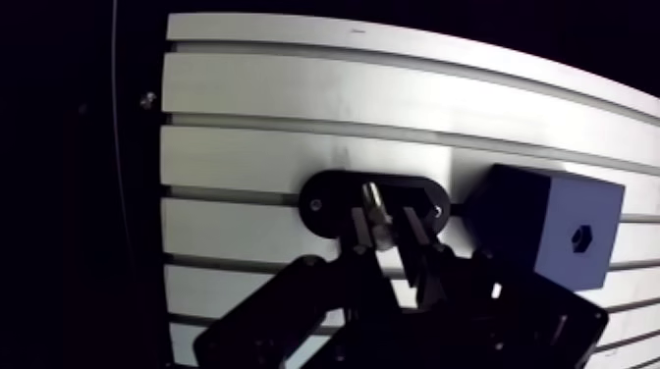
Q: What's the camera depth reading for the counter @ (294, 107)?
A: 0.241 metres.
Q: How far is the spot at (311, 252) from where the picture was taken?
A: 0.259 metres.
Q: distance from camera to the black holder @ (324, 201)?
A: 0.241 metres.
